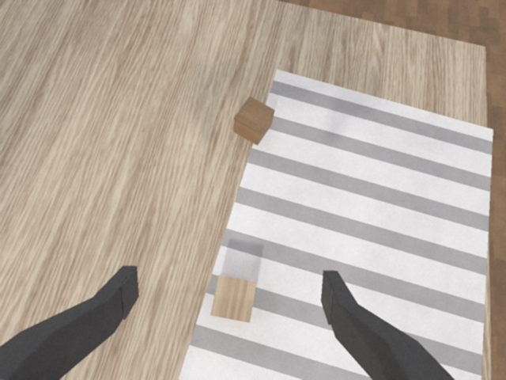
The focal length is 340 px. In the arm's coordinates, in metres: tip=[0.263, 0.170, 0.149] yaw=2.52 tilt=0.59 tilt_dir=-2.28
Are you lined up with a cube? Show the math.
Cube: pixel (233, 298)
Going straight down, the gripper lands at: (229, 292)
Offset right in the image ≈ 0.003 m
Offset up in the image ≈ -0.005 m
Image right, in the arm's axes = (cos(yaw), sin(yaw)) = (cos(2.52), sin(2.52)) = (-0.813, 0.582)
Image up, in the arm's axes = (-sin(yaw), cos(yaw)) = (-0.582, -0.813)
Move = offset right × image right + offset up × image up = 0.003 × (-0.813, 0.582) + (-0.005) × (-0.582, -0.813) = (0.000, 0.006) m
Goal = tip + move = (0.263, 0.170) + (0.000, 0.006) = (0.263, 0.176) m
Length of the move = √(0.000² + 0.006²) = 0.006 m
Lined up (within 0.02 m)? 0.006 < 0.02, so yes
